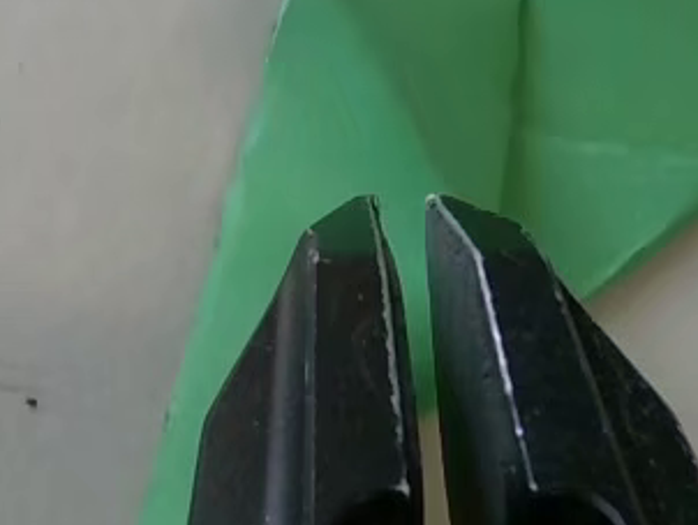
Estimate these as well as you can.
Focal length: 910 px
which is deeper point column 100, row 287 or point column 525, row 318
Point column 100, row 287.

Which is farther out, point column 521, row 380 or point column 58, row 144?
Point column 58, row 144.

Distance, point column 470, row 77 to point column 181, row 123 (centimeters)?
4.0 cm.

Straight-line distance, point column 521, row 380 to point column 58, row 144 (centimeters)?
7.8 cm.

